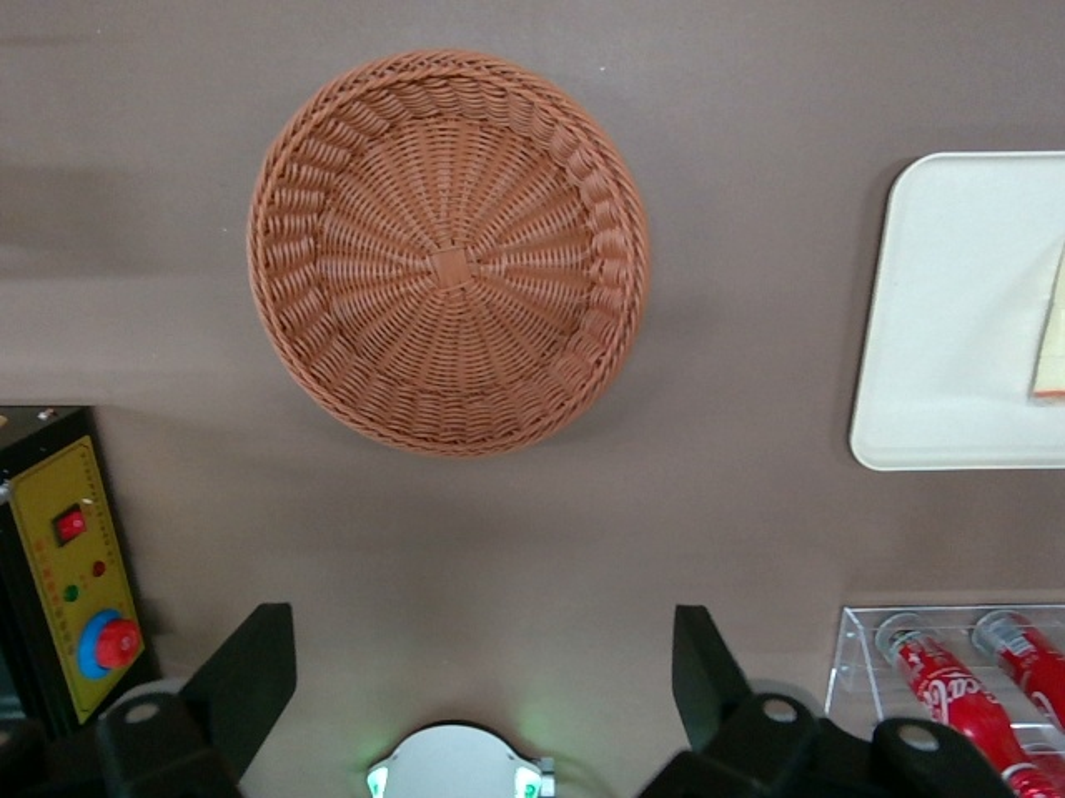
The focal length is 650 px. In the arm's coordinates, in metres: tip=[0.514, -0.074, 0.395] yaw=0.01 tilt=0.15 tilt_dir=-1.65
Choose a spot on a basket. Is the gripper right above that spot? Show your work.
Basket: at (446, 251)
Where the gripper would land: (525, 325)
Gap right in the image ≈ -0.059 m
Gap up in the image ≈ 0.059 m
Image right, in the arm's axes = (cos(yaw), sin(yaw)) = (cos(0.01), sin(0.01)) = (1.000, 0.010)
Image up, in the arm's axes = (-sin(yaw), cos(yaw)) = (-0.010, 1.000)
Move = gap right × image right + gap up × image up = -0.059 × (1.000, 0.010) + 0.059 × (-0.010, 1.000) = (-0.060, 0.058) m
New position = tip + move = (0.514, -0.074) + (-0.060, 0.058) = (0.454, -0.016) m
Distance to move = √((-0.060)² + 0.058²) = 0.083 m
Lined up (within 0.02 m)? 0.083 ≥ 0.02, so no
